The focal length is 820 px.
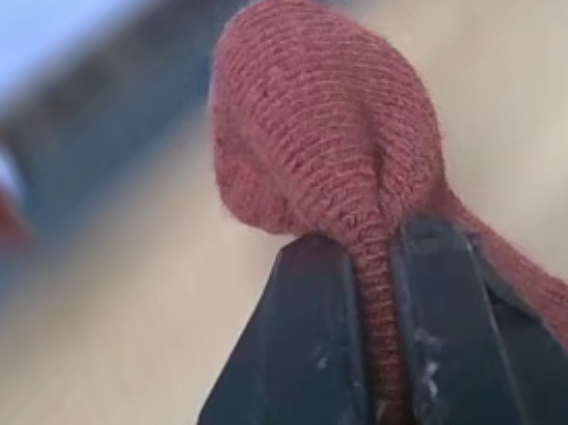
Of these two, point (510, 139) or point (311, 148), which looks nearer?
point (311, 148)

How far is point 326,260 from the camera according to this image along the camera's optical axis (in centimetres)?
9.1

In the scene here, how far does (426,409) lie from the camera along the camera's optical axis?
6.7 centimetres

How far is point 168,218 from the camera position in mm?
166

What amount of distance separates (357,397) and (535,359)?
0.056ft

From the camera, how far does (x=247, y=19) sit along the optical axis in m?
0.116

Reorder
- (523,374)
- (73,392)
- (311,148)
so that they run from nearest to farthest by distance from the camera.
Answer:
(523,374)
(311,148)
(73,392)

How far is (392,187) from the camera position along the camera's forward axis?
0.330 ft

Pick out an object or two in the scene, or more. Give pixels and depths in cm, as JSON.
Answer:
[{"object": "red sock", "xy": [334, 133], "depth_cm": 10.2}]

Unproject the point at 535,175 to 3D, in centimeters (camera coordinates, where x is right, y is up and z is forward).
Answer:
(4.6, 0.7, 14.7)

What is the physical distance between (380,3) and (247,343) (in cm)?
11.7

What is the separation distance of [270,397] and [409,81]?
5.4cm

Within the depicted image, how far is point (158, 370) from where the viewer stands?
0.479ft

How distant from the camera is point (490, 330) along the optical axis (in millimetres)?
73

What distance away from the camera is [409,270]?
85 millimetres

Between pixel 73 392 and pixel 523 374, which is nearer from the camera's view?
pixel 523 374

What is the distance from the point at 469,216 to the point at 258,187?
29 mm

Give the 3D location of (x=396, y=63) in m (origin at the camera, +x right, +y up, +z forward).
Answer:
(0.016, 0.020, 0.110)
